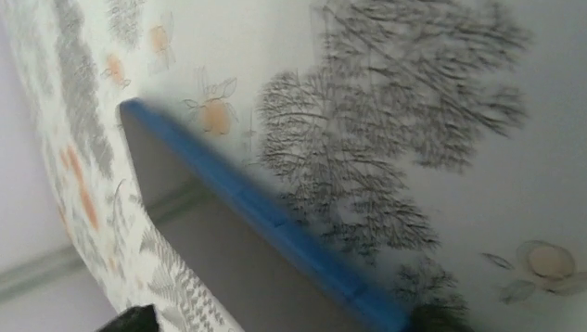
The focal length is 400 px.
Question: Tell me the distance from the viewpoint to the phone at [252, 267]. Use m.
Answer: 0.133

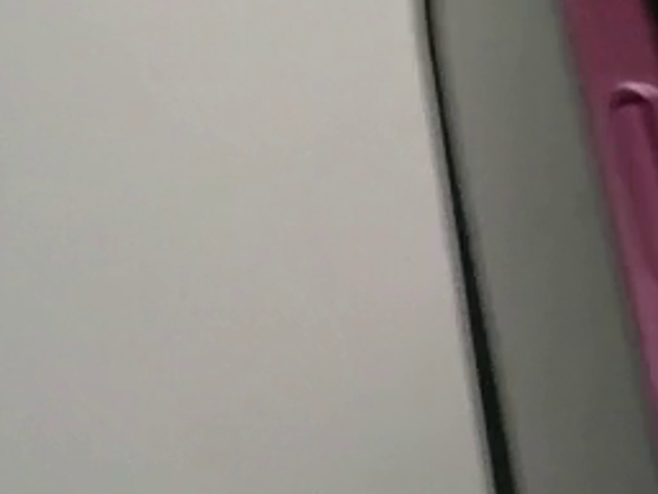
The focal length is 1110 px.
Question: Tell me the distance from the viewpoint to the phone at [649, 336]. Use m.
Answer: 0.075

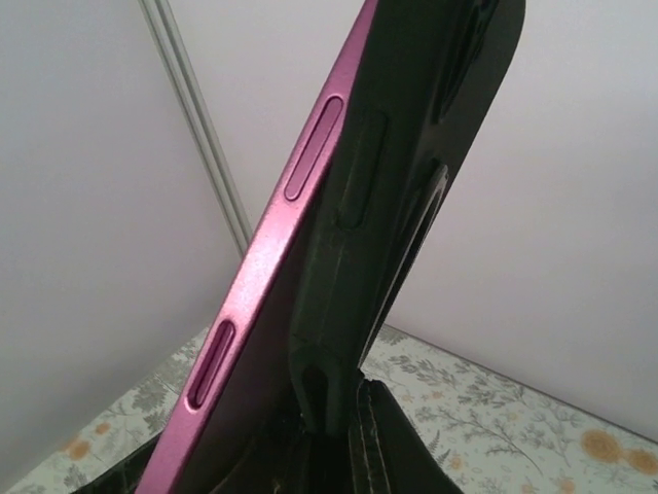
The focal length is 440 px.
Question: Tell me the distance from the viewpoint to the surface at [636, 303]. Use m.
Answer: 0.421

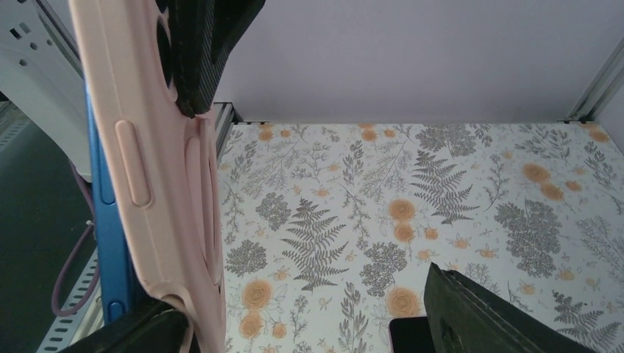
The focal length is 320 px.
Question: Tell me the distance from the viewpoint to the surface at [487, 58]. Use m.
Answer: 0.564

